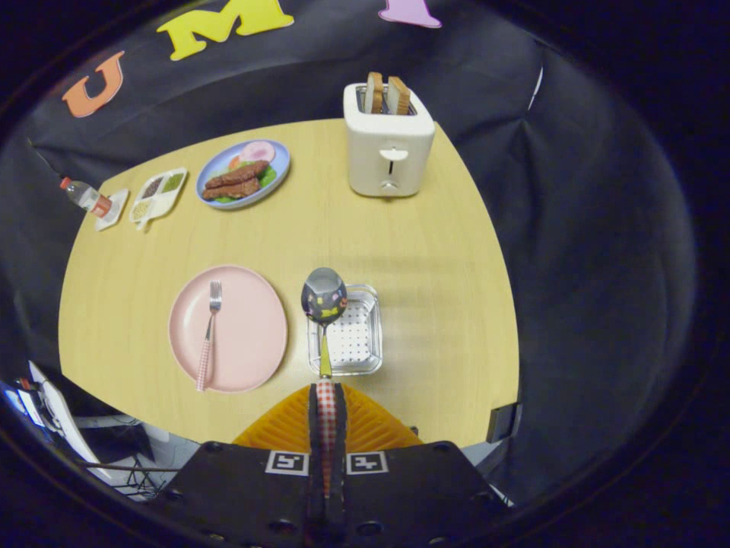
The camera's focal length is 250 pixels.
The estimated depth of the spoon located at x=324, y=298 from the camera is 17.5 centimetres.
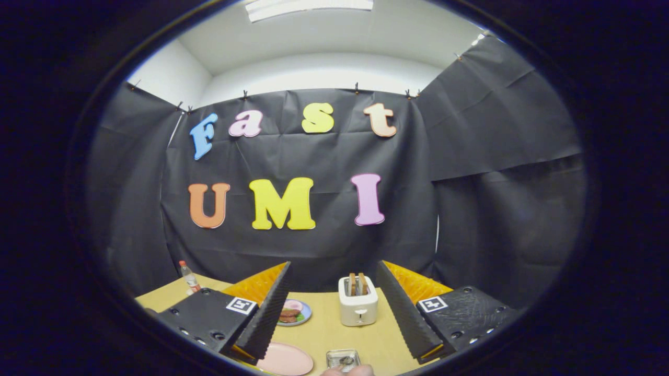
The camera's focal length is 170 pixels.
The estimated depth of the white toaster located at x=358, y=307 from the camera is 36.6 centimetres.
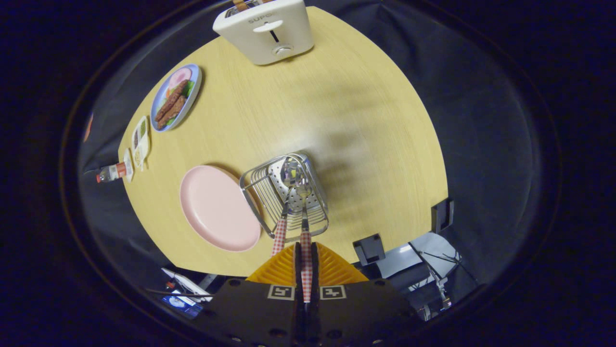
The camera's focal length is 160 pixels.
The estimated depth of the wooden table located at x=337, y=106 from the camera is 22.6 centimetres.
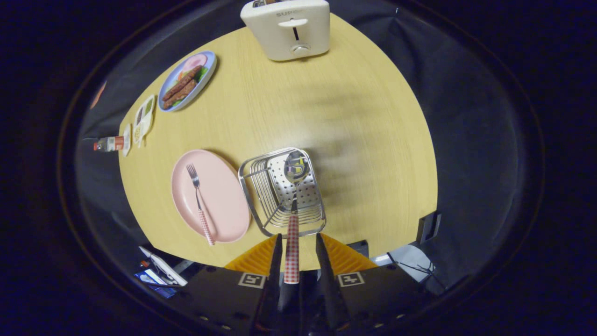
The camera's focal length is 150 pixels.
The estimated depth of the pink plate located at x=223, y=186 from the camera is 25.1 centimetres.
